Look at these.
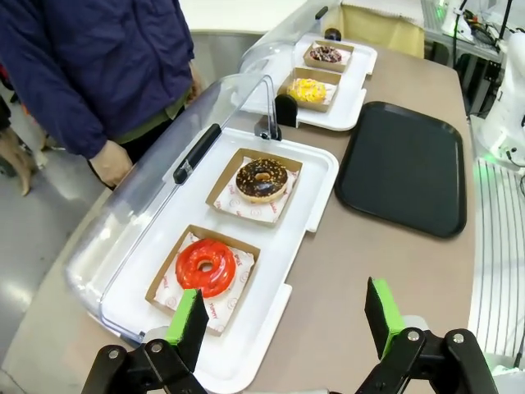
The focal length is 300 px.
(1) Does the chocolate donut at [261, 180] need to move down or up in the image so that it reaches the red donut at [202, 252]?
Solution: Down.
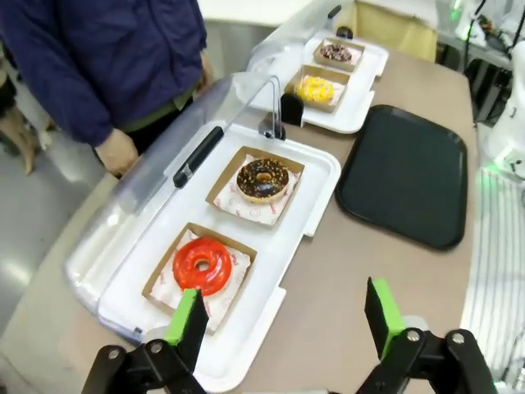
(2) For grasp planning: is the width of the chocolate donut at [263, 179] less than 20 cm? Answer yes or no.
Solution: Yes.
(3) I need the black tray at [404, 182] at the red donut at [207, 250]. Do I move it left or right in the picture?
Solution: Left.
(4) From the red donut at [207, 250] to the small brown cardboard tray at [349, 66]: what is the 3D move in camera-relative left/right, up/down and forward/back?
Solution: Right 31.9 cm, up 46.6 cm, forward 29.1 cm.
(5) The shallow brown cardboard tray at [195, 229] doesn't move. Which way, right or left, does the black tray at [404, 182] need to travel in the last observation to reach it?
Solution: Left.
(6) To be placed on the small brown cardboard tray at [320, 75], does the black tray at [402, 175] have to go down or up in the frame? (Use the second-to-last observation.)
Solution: Up.
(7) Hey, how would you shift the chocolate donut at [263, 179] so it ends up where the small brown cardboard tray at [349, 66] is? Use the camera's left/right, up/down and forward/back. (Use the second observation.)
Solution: Right 23.3 cm, up 34.9 cm, forward 20.7 cm.
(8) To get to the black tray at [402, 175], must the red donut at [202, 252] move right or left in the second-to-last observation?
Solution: Right.
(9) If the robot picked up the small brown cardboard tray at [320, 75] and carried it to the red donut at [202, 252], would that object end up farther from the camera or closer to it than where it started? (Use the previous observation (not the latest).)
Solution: Closer.
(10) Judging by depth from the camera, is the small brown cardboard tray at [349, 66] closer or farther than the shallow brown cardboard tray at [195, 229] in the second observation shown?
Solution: Farther.
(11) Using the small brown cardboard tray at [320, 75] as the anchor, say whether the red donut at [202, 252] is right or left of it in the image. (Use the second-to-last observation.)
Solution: Left.
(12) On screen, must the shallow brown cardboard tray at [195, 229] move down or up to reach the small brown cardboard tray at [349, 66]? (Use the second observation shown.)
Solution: Up.
